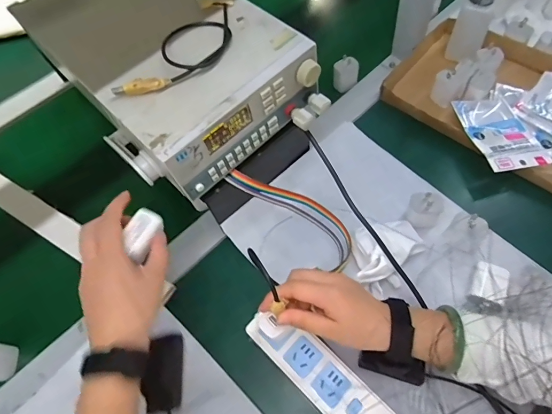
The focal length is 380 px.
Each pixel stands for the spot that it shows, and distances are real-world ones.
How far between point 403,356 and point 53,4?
0.619 metres

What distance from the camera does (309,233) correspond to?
51.7 cm

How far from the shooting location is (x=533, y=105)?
551mm

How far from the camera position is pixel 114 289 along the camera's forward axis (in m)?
0.361

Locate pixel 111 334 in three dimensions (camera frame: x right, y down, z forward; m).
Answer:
(-0.141, 0.109, 0.349)

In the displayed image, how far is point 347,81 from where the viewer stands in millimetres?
646

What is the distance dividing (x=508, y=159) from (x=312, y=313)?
0.354 m

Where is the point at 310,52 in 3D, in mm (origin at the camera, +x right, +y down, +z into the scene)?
(40, -178, 429)

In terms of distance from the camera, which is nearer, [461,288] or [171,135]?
[171,135]

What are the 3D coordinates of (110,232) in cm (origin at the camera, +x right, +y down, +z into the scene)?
(-15.5, 2.3, 37.5)

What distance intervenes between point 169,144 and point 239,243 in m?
0.192

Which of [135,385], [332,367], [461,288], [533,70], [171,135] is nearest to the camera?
[135,385]

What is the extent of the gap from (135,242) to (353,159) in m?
0.335

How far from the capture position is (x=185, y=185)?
42.2 centimetres

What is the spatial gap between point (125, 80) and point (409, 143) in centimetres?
45.9

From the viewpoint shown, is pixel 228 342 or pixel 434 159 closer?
pixel 228 342

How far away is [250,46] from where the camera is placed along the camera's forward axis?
1.385ft

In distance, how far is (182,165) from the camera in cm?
39.7

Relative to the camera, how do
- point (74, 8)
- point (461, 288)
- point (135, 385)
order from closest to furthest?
point (135, 385)
point (461, 288)
point (74, 8)

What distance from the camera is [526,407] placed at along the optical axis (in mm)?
394

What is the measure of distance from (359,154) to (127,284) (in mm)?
372

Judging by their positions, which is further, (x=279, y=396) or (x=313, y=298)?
(x=279, y=396)

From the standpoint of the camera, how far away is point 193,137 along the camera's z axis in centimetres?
38.7
